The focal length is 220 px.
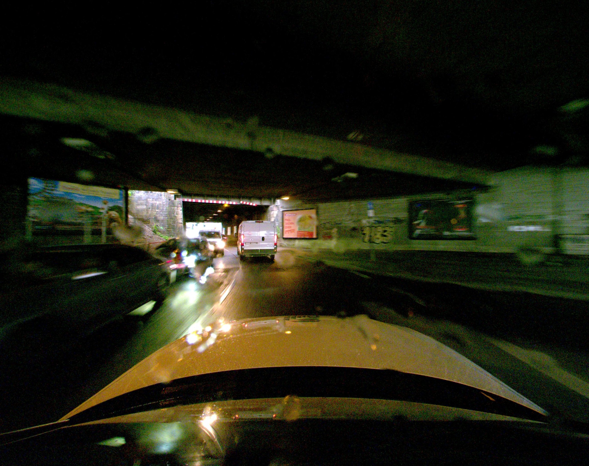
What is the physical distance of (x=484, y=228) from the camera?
550 inches

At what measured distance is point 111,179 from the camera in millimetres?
11687

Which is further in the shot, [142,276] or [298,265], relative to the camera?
[298,265]

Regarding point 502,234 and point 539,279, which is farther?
point 502,234

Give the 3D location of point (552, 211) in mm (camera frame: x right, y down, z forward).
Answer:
(14353, -1118, 12432)

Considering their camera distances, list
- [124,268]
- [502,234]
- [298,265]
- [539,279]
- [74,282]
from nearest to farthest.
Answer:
[74,282], [124,268], [539,279], [298,265], [502,234]

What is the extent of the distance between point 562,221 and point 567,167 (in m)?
2.90

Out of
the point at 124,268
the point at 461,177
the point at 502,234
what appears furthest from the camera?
the point at 502,234

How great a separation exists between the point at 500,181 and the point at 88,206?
79.1ft

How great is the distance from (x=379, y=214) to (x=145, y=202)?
19.8m

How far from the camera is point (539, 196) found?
12.7 m

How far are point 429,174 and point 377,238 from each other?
22.3 feet

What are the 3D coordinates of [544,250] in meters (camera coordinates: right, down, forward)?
(14.07, 1.08, 12.61)

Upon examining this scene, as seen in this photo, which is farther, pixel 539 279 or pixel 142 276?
pixel 539 279

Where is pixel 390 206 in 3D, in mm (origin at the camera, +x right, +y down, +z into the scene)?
(6859, -1886, 16490)

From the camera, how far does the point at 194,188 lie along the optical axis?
46.3ft

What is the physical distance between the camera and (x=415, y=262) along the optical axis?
970 cm

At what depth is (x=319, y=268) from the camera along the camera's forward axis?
9.68m

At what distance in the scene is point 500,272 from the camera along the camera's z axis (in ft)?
23.6

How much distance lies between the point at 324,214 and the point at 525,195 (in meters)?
12.9

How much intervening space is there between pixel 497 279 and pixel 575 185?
11666 mm

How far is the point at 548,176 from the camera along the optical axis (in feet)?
41.1

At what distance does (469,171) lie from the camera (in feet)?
41.8
